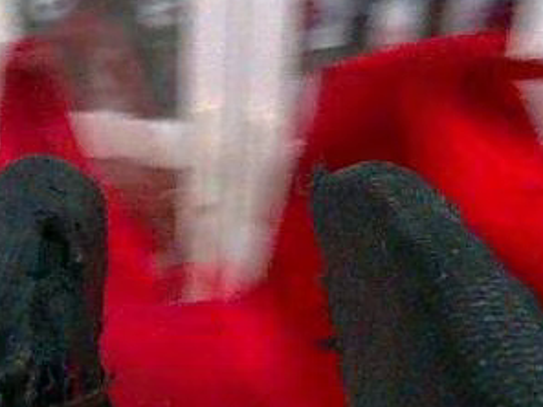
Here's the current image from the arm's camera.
Input: I want to know how far the point at (13, 307) is from the camera.
(1) 6.4 centimetres (2) 11.4 centimetres
Output: (1) 6.4 centimetres
Input: Camera-to-point at (162, 77) range?
(1) 181.8 centimetres (2) 358.9 centimetres (3) 92.1 centimetres (4) 46.6 centimetres
Output: (3) 92.1 centimetres
Input: what's the real distance the point at (33, 294) to the point at (32, 272)
Output: 0.3 centimetres
Input: Where along the depth axis is the point at (43, 266), counting from the camera?
(1) 4.1 centimetres (2) 11.9 centimetres (3) 7.0 centimetres (4) 20.2 centimetres
Output: (3) 7.0 centimetres
Input: quick q: the point at (13, 290) farther from cam than the point at (244, 90)?
(1) Yes (2) No
Output: (2) No
Input: Looking at this photo, what's the depth of the point at (32, 272)?
(1) 4.0 centimetres (2) 6.8 centimetres
Output: (2) 6.8 centimetres
Input: how far the point at (13, 290) from the point at (43, 266)
Output: 0.5 centimetres
